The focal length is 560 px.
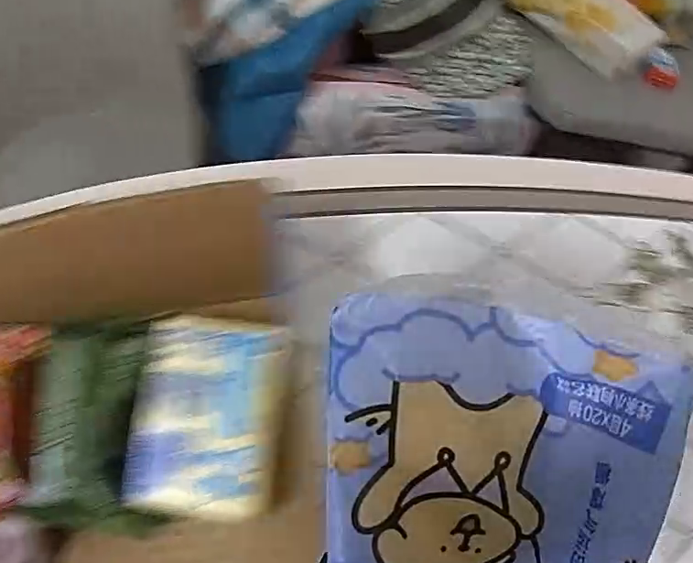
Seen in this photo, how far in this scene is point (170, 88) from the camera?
700mm

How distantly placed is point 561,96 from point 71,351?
77.7cm

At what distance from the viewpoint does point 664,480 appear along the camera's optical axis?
0.226ft

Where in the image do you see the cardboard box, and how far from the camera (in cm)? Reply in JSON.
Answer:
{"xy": [32, 270], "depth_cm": 27.3}

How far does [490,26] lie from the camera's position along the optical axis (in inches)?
32.49

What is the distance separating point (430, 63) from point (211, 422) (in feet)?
2.433

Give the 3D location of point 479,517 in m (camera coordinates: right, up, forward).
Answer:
(0.019, -0.034, 0.075)

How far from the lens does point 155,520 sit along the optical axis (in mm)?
264

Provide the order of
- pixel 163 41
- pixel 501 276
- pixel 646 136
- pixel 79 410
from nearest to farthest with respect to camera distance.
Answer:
pixel 79 410
pixel 501 276
pixel 163 41
pixel 646 136

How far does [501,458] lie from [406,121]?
0.875m

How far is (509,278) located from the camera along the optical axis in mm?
356

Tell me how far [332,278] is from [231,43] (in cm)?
54.0

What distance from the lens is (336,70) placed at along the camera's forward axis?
34.67 inches

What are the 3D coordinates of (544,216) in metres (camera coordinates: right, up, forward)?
(0.136, 0.050, 0.378)

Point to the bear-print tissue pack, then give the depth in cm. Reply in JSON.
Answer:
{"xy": [499, 517], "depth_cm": 7.4}

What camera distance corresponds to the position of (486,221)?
0.372 meters

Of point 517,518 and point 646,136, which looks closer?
point 517,518

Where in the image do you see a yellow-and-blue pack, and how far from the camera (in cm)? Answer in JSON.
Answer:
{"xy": [206, 426], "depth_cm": 25.9}

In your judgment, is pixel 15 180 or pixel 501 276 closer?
pixel 501 276

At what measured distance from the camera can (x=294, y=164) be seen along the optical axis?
0.381 meters
